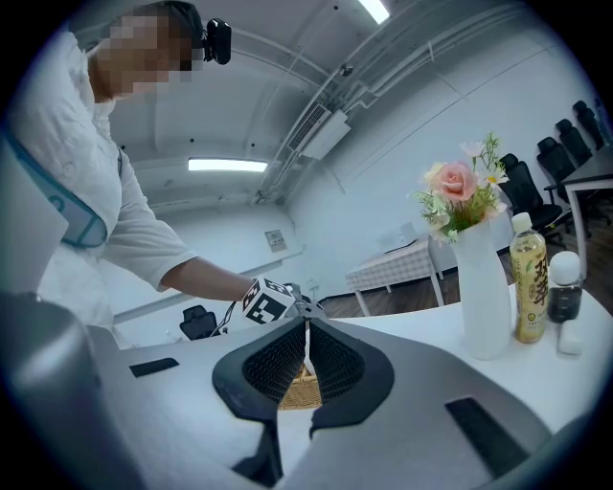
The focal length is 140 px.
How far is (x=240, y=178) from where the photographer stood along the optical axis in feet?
9.202

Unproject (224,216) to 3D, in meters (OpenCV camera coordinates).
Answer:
(-1.843, -0.656, 2.950)

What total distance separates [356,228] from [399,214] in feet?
2.697

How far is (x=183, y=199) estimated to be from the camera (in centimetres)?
214.5

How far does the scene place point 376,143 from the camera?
198.4cm

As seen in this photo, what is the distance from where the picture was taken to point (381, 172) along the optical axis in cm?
207.9

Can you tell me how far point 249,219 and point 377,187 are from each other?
2.808 metres

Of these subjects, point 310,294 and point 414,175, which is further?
point 310,294

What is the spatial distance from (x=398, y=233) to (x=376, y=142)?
5.421 ft

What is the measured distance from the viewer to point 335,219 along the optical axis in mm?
2964

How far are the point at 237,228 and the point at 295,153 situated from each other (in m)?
1.998

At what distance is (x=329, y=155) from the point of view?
8.829 feet

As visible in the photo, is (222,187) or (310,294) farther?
(310,294)

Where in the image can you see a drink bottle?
(527, 280)

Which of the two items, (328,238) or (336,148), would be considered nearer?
(336,148)

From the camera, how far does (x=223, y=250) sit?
2708mm

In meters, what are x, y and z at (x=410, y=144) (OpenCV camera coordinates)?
(1.536, -1.512, 1.634)

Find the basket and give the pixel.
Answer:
(299,393)

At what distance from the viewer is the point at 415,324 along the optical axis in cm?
32.5
